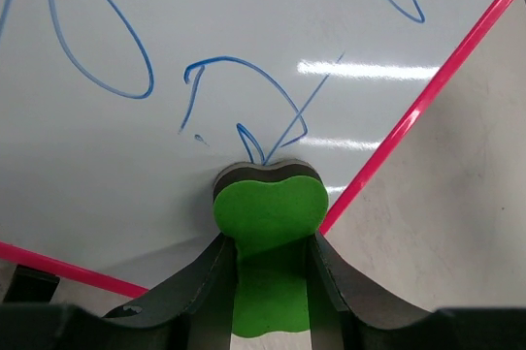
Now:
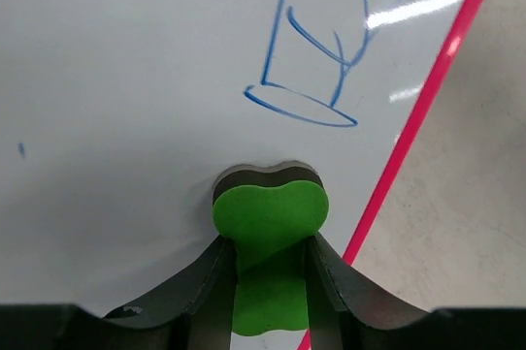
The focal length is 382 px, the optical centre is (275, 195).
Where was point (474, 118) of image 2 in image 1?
[430, 146]
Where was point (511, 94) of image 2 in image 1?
[458, 140]
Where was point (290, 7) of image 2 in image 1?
out of view
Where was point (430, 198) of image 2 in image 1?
[387, 200]
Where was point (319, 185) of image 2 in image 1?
moved
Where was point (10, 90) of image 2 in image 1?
out of view
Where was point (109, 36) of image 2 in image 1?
out of view
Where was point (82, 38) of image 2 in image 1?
out of view
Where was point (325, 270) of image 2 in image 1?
on the gripper
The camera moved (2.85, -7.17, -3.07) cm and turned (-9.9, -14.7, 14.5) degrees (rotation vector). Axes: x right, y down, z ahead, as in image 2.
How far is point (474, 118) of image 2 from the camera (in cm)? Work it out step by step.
Match in image 1: (430, 146)
Lens distortion: small
Without the rotation = (430, 146) rotated by (9.9, 14.7, -14.5) degrees = (541, 3)
Parallax in y = 3 - 118 = -115 px
Pixels from centre = 3 - 195 = -192 px
Depth = (focal length · move down - pixels from centre · move ahead) / parallax = (382 · (-7.17) - (-192) · (-3.07)) / (-115) = (-2738.94 - 589.44) / (-115) = -3328.38 / (-115) = 28.9 cm
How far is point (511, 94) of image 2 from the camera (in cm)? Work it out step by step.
Match in image 1: (458, 140)
Lens distortion: small
Without the rotation = (458, 140) rotated by (9.9, 14.7, -14.5) degrees = (578, -17)
Parallax in y = -17 - 94 = -111 px
Pixels from centre = -17 - 195 = -212 px
Depth = (focal length · move down - pixels from centre · move ahead) / parallax = (382 · (-7.17) - (-212) · (-3.07)) / (-111) = (-2738.94 - 650.84) / (-111) = -3389.78 / (-111) = 30.5 cm
